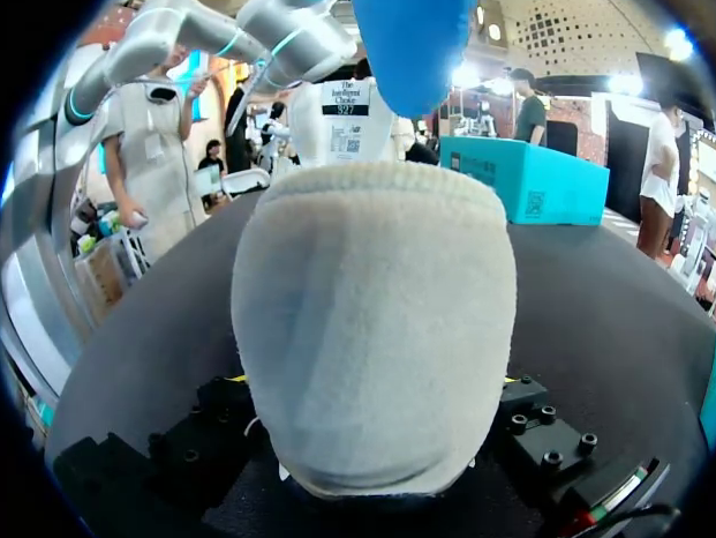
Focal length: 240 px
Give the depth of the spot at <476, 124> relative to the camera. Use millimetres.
3633mm.
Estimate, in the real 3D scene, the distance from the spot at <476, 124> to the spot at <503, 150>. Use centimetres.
463.2cm.
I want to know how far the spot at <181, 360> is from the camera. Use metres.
0.149m.
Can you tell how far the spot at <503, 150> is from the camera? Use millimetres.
330mm.
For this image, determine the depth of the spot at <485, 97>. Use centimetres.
333.2cm.
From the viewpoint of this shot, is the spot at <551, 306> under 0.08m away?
No.
